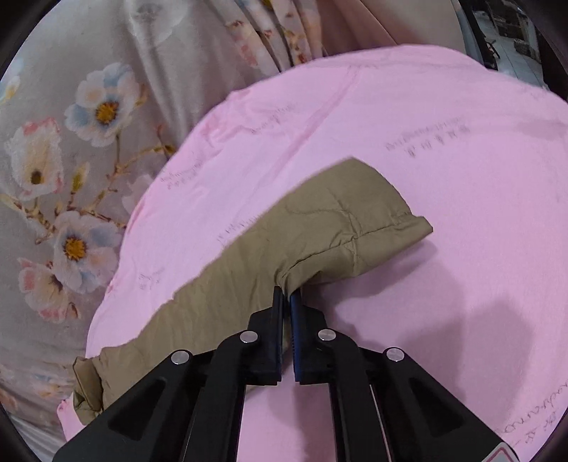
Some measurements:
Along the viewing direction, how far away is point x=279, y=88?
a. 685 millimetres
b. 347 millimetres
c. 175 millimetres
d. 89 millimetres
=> b. 347 millimetres
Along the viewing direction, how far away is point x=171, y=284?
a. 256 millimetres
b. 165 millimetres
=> a. 256 millimetres
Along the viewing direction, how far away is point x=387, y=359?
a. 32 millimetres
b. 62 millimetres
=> b. 62 millimetres
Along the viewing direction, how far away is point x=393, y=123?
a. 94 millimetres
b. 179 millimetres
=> b. 179 millimetres
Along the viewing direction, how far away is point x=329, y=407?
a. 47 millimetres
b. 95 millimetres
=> b. 95 millimetres
